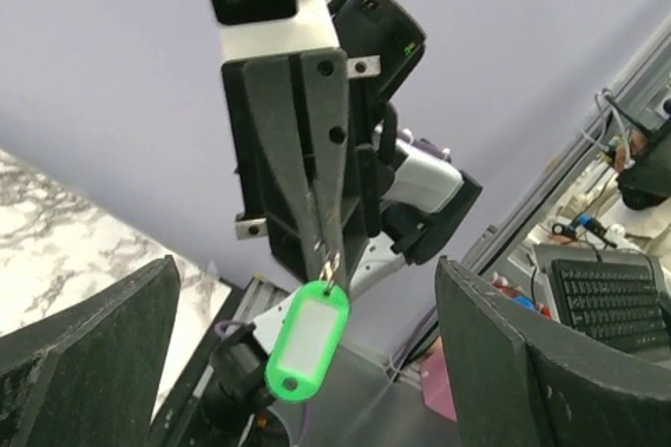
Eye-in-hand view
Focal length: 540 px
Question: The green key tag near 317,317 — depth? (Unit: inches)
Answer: ~7.4 in.

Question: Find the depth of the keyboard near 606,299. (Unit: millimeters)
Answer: ~737 mm.

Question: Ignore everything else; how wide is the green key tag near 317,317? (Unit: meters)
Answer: ~0.019 m.

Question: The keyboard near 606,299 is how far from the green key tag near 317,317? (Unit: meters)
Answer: ~0.675 m.

